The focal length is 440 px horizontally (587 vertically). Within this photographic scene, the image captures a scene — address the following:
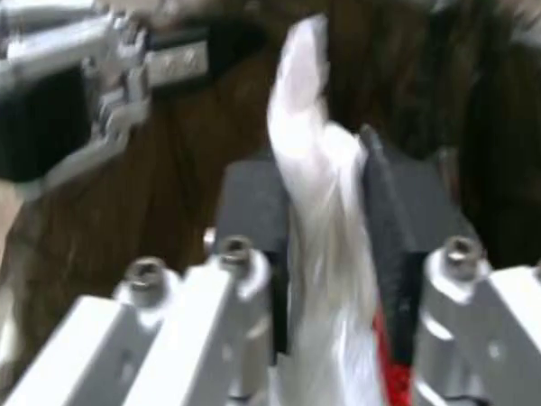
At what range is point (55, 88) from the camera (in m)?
0.187

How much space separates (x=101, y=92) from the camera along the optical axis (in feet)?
0.687

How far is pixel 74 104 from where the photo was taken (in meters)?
0.197

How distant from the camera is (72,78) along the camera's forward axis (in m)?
0.193

